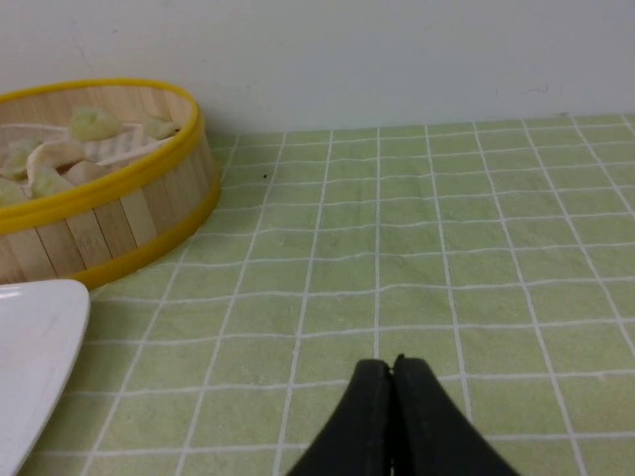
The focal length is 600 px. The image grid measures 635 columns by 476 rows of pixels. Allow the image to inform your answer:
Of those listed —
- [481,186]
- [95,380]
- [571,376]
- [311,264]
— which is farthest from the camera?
[481,186]

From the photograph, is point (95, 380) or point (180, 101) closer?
point (95, 380)

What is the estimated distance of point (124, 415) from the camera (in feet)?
1.089

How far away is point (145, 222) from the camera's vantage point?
440 mm

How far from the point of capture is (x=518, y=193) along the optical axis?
470 millimetres

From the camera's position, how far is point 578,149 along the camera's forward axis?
521 millimetres

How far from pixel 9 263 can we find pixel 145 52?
0.275 metres

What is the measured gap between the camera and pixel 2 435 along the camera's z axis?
1.065 ft

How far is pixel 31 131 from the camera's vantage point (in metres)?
0.605

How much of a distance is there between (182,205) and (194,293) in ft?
0.273

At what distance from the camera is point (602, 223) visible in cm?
42.1

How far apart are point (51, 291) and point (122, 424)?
116 millimetres

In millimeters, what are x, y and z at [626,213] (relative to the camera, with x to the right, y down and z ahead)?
(228, -18, 427)

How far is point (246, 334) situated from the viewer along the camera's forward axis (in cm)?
37.2

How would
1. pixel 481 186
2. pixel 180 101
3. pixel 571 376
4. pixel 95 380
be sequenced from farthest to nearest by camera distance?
pixel 180 101, pixel 481 186, pixel 95 380, pixel 571 376

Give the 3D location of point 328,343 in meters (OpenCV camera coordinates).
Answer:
(0.006, 0.063, 0.355)

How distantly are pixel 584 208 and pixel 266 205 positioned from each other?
9.89 inches

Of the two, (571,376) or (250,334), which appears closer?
(571,376)

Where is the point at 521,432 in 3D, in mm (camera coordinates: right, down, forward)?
(99, 95, 284)

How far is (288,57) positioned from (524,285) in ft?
1.091

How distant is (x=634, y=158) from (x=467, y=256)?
8.09 inches

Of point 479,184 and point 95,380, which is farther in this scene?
point 479,184

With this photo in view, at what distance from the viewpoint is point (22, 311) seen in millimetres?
401
